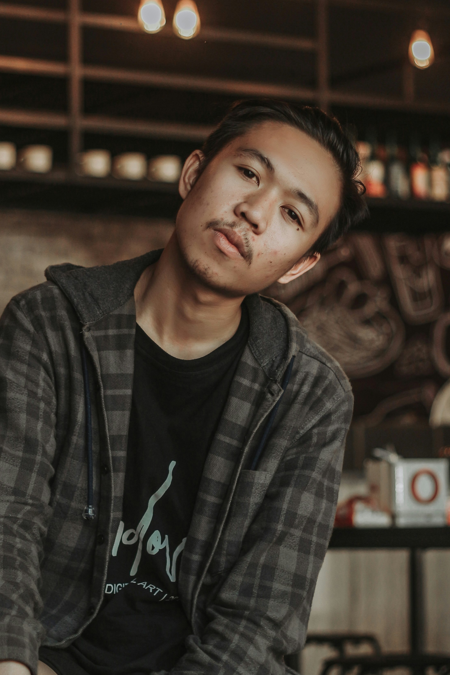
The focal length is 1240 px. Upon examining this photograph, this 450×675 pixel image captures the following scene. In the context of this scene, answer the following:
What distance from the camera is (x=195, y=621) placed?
1539 millimetres

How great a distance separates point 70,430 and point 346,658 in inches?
69.4

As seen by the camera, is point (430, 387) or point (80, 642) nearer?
point (80, 642)

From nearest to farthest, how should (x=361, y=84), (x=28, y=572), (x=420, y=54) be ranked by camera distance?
(x=28, y=572)
(x=420, y=54)
(x=361, y=84)

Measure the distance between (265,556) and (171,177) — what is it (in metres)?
3.84

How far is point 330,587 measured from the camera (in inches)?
186

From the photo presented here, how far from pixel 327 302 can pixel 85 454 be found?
16.9 ft

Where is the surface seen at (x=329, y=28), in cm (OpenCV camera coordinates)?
(54, -161, 648)

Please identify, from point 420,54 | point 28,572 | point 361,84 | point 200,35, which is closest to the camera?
point 28,572

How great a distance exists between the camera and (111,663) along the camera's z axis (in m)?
1.53

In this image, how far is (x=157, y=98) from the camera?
17.6 feet

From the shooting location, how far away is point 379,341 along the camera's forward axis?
6759 mm

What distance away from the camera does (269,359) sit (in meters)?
1.63

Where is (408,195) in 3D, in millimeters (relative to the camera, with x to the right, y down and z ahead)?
(824, -637, 5570)

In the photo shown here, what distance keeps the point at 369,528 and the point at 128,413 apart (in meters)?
1.17

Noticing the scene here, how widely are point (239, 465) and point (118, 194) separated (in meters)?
3.78

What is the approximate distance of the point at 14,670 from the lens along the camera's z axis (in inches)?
49.2

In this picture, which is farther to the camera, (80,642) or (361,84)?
(361,84)

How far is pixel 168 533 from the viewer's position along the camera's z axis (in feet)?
5.20

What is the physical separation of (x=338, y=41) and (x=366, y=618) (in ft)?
10.3

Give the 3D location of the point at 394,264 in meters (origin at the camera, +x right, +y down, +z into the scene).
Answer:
(0.93, -0.40, 6.80)

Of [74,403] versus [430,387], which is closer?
[74,403]

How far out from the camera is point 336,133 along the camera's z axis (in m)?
1.64
